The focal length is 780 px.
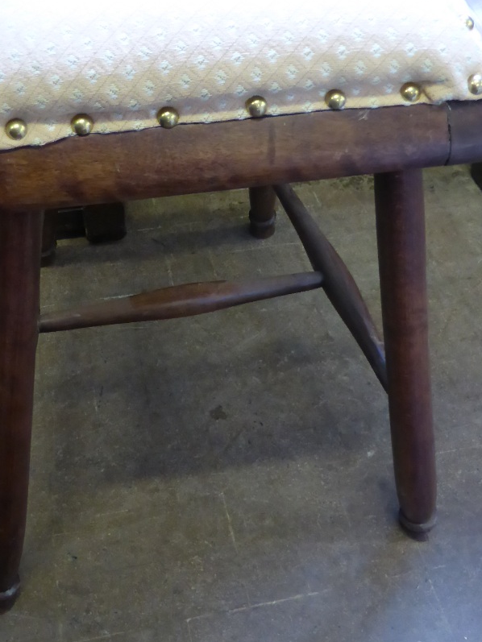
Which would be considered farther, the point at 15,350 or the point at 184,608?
the point at 184,608

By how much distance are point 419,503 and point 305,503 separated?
123mm

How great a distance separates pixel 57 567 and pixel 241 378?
30cm

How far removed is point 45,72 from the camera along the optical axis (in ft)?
1.39

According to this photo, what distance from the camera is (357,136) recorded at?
1.58ft

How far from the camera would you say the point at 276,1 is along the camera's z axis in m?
0.45

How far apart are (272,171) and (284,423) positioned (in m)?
0.49

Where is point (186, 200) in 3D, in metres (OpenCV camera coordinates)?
(-0.08, -0.18, 1.18)

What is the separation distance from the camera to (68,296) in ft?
3.40

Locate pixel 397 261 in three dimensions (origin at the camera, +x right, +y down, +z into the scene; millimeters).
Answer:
(126, -49, 630)

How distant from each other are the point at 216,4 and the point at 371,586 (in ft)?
1.94

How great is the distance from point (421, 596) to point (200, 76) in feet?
1.90

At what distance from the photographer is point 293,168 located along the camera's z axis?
0.48 metres

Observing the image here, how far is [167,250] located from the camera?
3.61 ft

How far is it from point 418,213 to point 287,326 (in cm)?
43

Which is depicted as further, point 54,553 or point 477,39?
point 54,553

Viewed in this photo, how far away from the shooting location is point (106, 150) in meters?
0.45

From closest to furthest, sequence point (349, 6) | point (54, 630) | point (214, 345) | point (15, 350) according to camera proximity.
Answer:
point (349, 6)
point (15, 350)
point (54, 630)
point (214, 345)

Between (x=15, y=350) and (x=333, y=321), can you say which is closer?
(x=15, y=350)

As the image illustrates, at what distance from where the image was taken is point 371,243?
3.73ft

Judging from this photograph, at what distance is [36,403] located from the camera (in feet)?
3.04

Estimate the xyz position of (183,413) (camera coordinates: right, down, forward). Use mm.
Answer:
(-68, 107, 925)

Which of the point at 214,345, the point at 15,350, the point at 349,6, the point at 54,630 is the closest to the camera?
the point at 349,6
